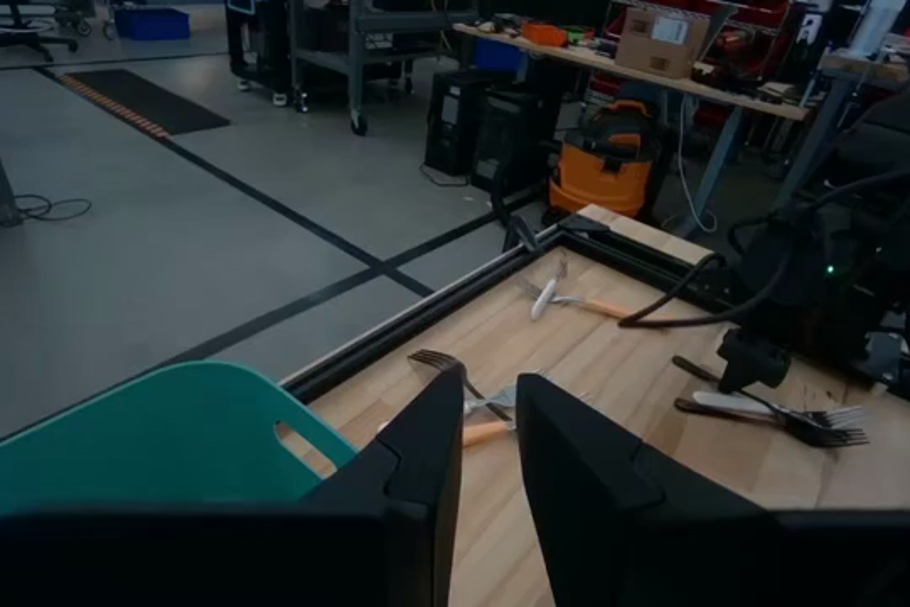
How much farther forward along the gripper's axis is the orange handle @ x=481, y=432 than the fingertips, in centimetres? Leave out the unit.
31.6

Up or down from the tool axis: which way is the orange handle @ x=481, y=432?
down

